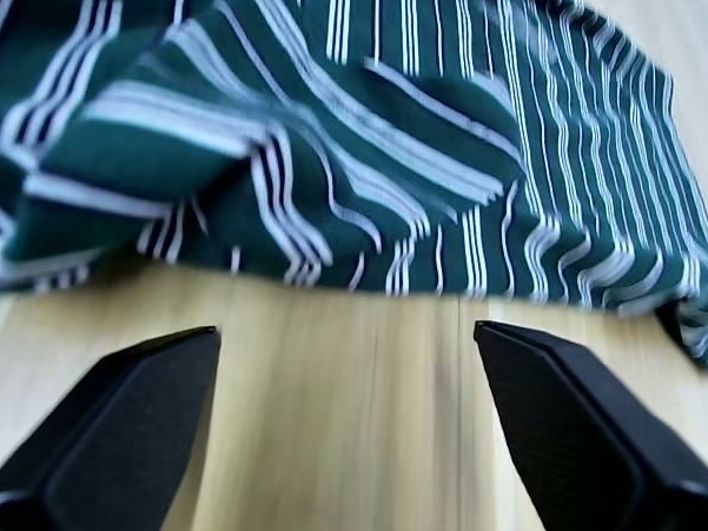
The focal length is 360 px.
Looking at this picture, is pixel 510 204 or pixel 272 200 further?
pixel 510 204

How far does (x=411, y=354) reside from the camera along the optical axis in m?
0.138

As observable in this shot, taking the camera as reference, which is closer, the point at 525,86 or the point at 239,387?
the point at 239,387

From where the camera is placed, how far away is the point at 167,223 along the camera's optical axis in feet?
0.362

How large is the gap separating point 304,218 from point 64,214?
6.3 centimetres

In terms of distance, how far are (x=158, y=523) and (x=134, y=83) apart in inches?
4.24

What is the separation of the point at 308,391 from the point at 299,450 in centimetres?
1.8

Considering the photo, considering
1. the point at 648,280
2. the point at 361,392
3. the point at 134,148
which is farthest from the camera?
the point at 648,280

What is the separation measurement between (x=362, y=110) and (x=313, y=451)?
13.0 cm

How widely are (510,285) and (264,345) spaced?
109 millimetres

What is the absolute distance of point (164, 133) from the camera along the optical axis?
3.78 inches

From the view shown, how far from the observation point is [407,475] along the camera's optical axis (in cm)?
12.1

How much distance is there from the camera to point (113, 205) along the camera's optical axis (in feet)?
0.302

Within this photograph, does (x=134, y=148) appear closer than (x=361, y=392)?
Yes

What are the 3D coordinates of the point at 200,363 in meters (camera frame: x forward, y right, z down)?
(0.086, -0.037, 0.024)

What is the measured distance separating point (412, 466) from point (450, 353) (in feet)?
0.150

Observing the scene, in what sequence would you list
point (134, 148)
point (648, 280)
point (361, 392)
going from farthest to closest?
point (648, 280)
point (361, 392)
point (134, 148)

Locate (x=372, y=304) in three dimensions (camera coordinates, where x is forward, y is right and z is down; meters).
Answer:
(0.139, 0.007, 0.015)

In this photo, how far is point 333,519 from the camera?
0.354 feet

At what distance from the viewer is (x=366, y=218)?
0.133 m

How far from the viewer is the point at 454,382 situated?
14.0 centimetres

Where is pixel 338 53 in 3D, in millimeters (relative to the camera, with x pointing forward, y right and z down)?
(154, -6, -87)

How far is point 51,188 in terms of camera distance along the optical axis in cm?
8.5
